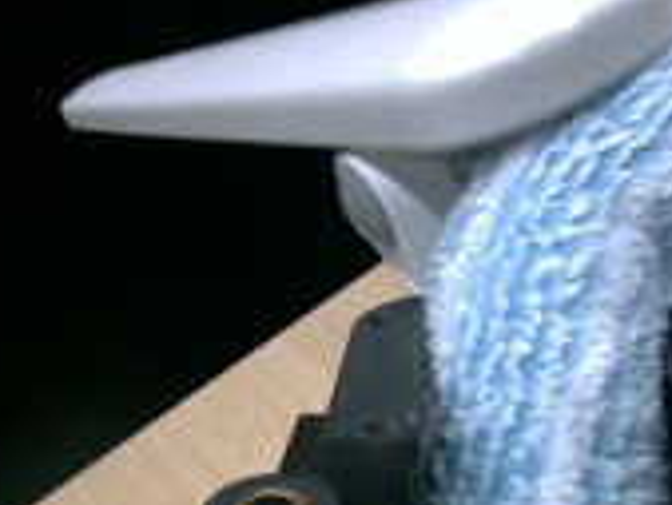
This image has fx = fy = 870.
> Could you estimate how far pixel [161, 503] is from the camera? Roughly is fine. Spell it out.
fifty-four centimetres
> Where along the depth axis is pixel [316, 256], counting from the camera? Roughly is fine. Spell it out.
one hundred forty-six centimetres
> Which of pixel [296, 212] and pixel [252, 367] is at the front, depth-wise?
pixel [252, 367]
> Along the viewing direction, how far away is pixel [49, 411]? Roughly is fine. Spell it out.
one hundred thirty centimetres
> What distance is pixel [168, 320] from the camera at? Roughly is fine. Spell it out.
one hundred thirty-five centimetres
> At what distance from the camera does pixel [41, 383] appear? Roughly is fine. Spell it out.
one hundred twenty-nine centimetres
